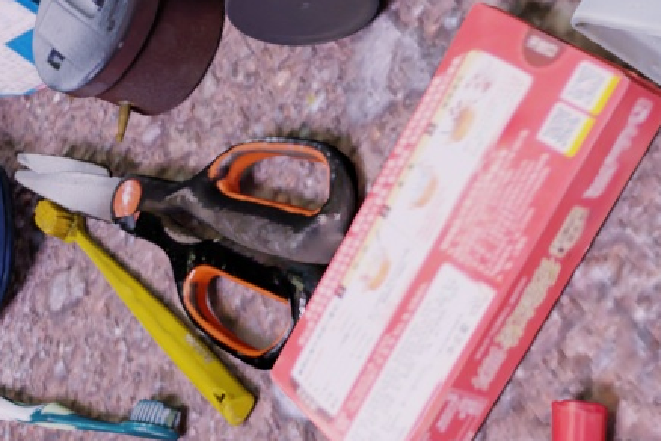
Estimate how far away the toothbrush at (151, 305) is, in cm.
60.6
